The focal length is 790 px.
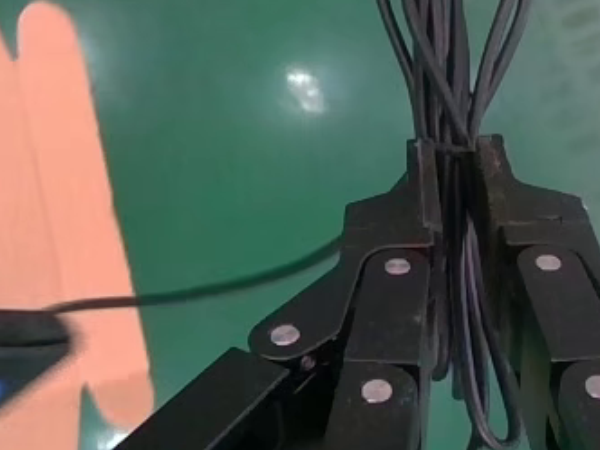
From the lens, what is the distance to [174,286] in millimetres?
612

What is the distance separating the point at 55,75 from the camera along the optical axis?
0.578 metres

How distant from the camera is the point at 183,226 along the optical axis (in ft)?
2.075

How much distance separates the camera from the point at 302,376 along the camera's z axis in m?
0.100

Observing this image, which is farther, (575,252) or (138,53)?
(138,53)

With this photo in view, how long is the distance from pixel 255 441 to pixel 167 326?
51.7 cm

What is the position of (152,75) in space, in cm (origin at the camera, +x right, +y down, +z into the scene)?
(-11.6, -12.1, 64.7)

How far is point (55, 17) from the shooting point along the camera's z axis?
594mm

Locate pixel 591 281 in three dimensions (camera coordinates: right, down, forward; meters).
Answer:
(0.041, 0.008, 0.108)

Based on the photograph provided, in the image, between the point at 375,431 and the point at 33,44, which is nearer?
the point at 375,431

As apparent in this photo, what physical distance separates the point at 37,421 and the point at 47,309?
68 mm

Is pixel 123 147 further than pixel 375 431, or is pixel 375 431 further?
pixel 123 147

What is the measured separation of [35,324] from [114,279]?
65 mm

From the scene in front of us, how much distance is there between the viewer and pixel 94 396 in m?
0.547

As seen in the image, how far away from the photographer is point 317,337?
104mm

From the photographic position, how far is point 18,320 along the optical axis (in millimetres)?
522

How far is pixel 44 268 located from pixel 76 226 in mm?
38

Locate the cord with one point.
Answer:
(458,58)
